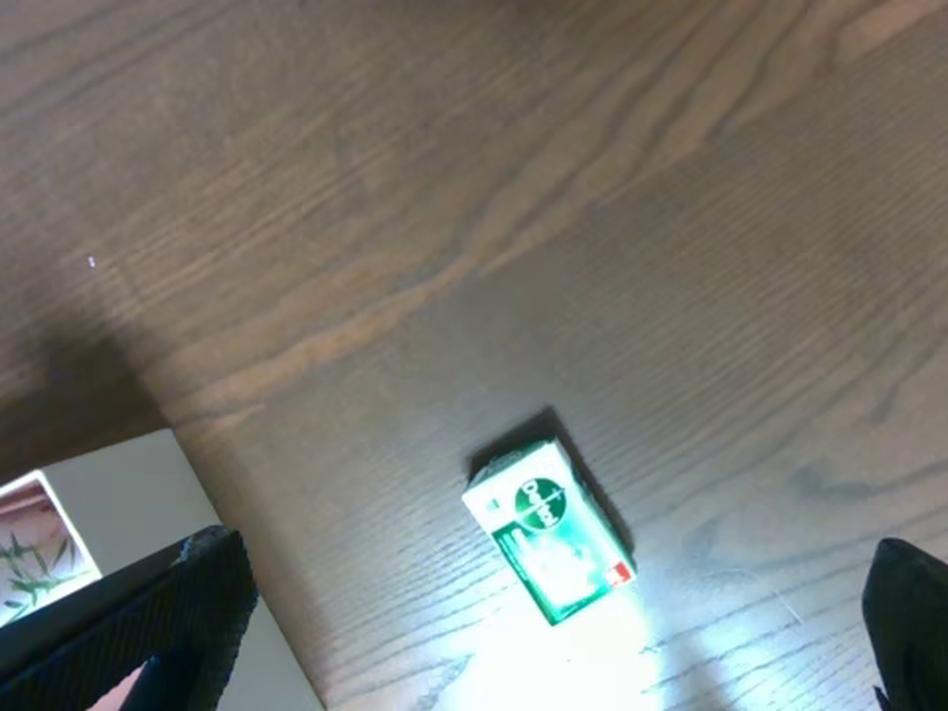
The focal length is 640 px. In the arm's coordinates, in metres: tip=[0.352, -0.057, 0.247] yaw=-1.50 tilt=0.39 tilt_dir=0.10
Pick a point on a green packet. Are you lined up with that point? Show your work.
Green packet: at (536, 510)
Going straight down, the gripper lands at: (557, 399)
Gap right in the image: about -0.010 m
Gap up in the image: about -0.054 m
Image right, in the arm's axes = (cos(yaw), sin(yaw)) = (cos(-1.50), sin(-1.50)) = (0.071, -0.997)
Image up, in the arm's axes = (-sin(yaw), cos(yaw)) = (0.997, 0.071)
Move = gap right * image right + gap up * image up = -0.010 * (0.071, -0.997) + (-0.054) * (0.997, 0.071) = (-0.055, 0.006) m
New position = tip + move = (0.352, -0.057) + (-0.055, 0.006) = (0.297, -0.051) m
Distance to move = sqrt((-0.055)^2 + 0.006^2) = 0.055 m
Lined up (within 0.02 m)? 0.055 >= 0.02, so no
